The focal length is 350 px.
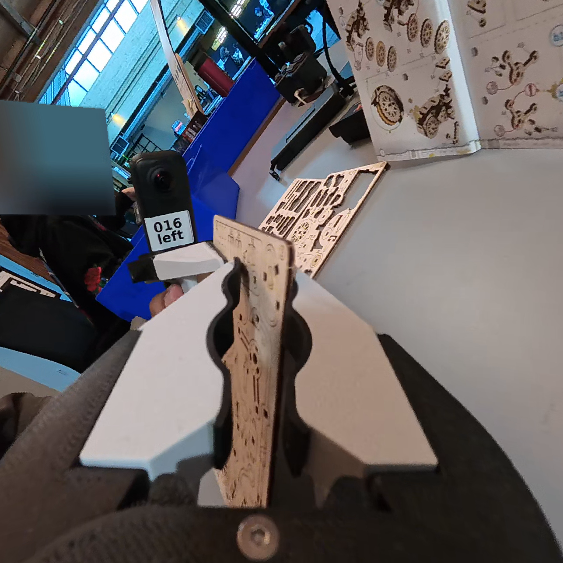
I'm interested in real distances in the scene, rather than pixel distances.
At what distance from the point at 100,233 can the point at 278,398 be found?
120.7cm

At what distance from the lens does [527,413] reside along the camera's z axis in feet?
0.41

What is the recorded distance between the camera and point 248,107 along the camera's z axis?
880 mm

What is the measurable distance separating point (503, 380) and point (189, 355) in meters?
0.12

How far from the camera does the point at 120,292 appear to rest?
605 millimetres

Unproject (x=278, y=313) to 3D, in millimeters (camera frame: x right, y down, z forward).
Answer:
(-2, 11, 121)

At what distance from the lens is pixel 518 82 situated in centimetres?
18.1

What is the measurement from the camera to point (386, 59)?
0.23 m

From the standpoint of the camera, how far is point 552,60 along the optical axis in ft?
0.53

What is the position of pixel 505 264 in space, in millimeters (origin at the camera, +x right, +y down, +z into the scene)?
(100, -7, 166)

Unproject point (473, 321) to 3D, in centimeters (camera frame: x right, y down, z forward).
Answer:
(8.4, 1.8, 16.1)

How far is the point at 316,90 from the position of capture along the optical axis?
2.179 ft

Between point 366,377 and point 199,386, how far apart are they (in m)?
0.04

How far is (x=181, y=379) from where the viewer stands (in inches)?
3.05

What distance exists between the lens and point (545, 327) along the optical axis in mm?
138
